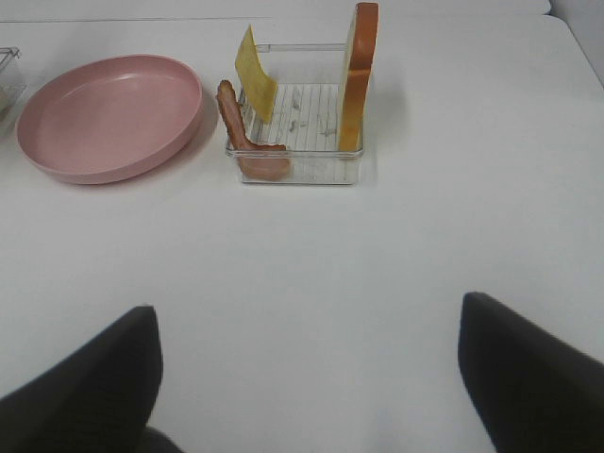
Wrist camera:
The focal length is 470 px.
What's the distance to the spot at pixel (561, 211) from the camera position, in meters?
~0.438 meters.
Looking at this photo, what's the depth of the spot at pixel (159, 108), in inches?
~22.3 inches.
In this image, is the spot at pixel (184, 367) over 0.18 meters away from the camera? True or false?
True.
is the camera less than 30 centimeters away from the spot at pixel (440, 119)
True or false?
False.
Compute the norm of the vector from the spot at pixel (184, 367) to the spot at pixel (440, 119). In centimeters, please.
~37.3 centimeters.
